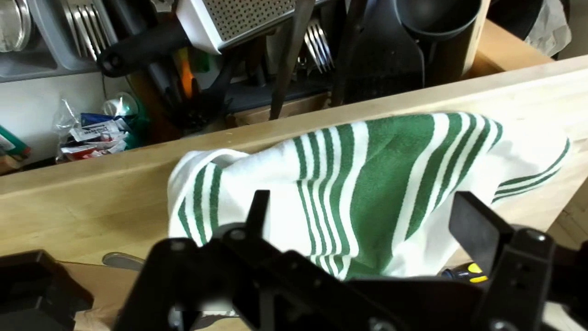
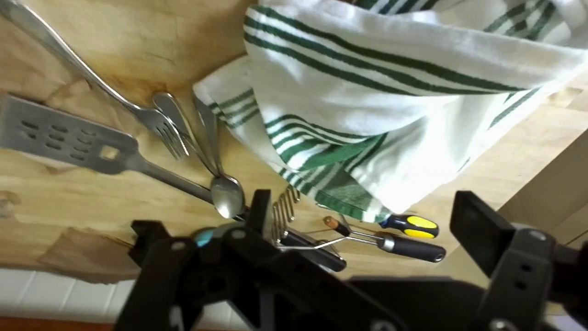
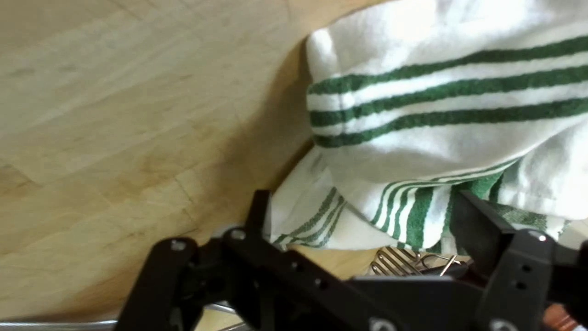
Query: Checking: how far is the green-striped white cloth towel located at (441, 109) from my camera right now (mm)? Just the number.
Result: 136
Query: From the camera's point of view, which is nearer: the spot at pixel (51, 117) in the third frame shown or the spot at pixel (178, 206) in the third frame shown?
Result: spot at pixel (51, 117) in the third frame shown
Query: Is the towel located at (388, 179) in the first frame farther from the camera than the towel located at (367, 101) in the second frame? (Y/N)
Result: Y
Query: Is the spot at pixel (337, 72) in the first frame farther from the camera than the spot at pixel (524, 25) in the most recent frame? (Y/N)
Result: Y
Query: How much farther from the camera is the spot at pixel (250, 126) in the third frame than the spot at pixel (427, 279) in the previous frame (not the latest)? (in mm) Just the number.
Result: 49
